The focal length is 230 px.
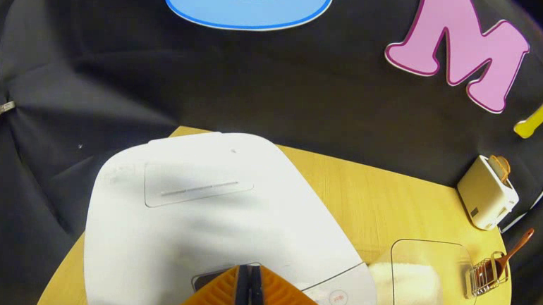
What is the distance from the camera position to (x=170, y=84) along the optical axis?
0.45m

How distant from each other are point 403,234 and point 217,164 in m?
0.46

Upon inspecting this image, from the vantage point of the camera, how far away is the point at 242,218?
0.613 feet

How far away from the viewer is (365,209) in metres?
0.48

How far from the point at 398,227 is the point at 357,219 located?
0.384 ft

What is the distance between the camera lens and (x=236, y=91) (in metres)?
0.46

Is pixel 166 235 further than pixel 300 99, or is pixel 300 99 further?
pixel 300 99

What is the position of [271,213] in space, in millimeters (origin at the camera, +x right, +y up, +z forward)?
(0, -62, 197)

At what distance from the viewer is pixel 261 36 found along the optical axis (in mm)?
348

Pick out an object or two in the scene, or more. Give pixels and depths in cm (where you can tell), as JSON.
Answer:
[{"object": "toaster", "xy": [487, 191]}, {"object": "spoon", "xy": [515, 248]}, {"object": "wooden table", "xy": [364, 198], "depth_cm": 50.9}, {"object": "white rice cooker", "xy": [194, 213], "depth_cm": 18.4}, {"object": "rice box", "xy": [424, 279], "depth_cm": 29.9}]

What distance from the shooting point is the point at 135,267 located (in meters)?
0.12

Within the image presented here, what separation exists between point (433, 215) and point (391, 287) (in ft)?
1.08

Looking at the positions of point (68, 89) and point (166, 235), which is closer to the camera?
point (166, 235)

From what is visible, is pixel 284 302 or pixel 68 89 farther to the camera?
pixel 68 89

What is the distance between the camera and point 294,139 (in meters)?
0.56

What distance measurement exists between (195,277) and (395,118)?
1.629 feet

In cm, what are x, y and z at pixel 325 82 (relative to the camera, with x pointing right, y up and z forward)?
(10.6, 15.5, 41.2)

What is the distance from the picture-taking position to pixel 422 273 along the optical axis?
0.31 m
